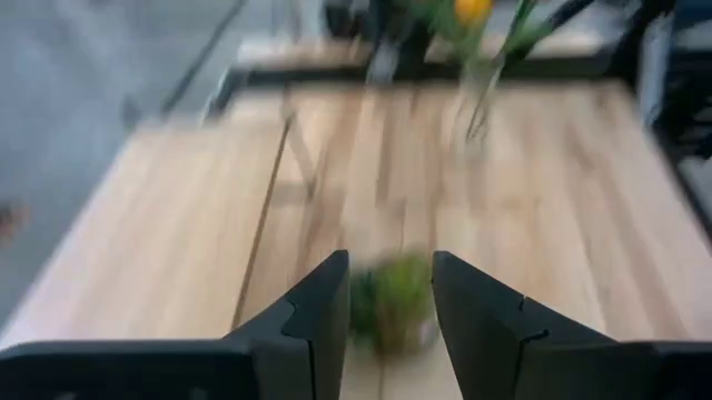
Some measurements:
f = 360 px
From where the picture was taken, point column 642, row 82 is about 59 centimetres away.
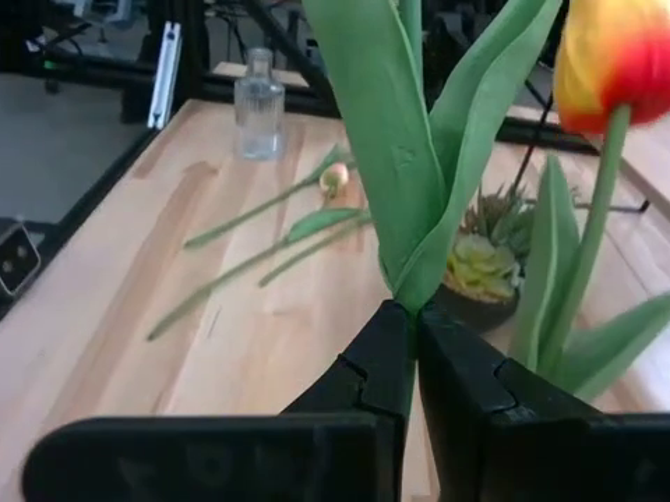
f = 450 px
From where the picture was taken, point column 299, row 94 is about 72 centimetres away.
